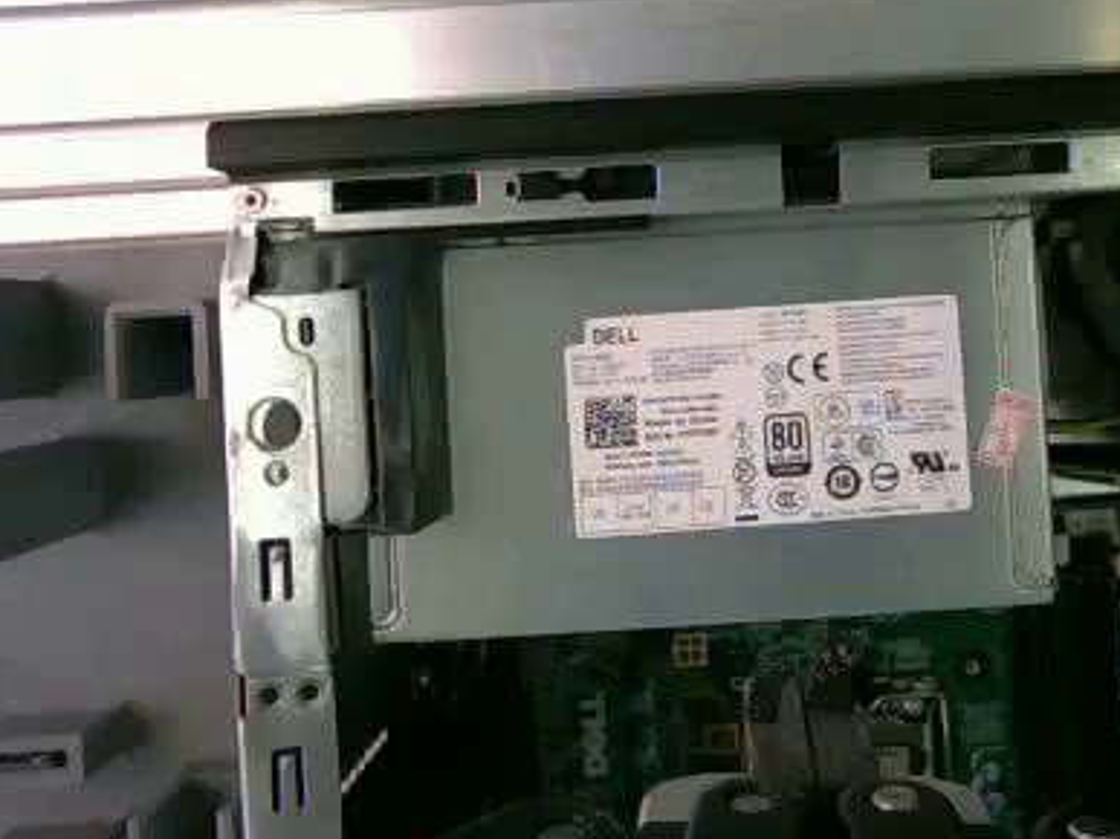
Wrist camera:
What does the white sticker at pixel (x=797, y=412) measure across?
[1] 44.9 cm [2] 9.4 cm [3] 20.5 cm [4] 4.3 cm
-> 4
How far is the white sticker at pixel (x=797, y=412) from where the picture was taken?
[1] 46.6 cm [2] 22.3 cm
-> 2
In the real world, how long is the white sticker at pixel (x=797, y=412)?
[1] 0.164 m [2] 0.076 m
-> 2
